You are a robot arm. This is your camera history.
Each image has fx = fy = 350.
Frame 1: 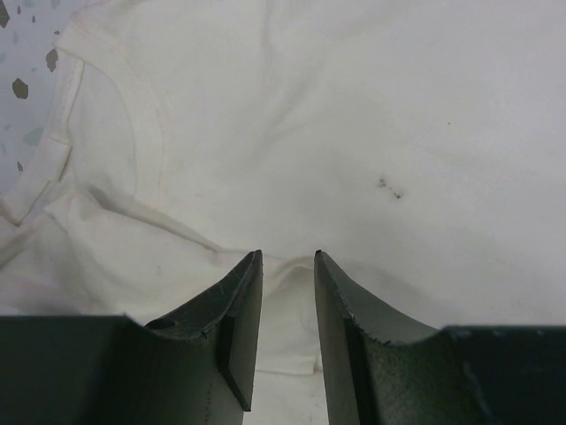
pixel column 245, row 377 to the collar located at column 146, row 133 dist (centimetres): 20.2
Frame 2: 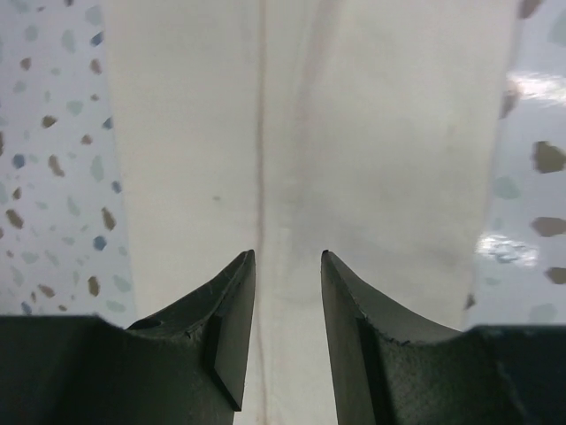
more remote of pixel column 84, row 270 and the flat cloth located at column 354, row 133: pixel column 84, row 270
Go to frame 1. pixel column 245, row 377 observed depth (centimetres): 9.5
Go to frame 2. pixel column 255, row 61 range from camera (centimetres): 21.5
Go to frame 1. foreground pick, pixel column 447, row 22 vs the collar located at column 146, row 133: pixel column 447, row 22
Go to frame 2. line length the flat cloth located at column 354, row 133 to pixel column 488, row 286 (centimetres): 12.5
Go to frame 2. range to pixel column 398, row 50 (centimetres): 19.1
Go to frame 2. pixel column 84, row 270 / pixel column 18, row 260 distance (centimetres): 8.1
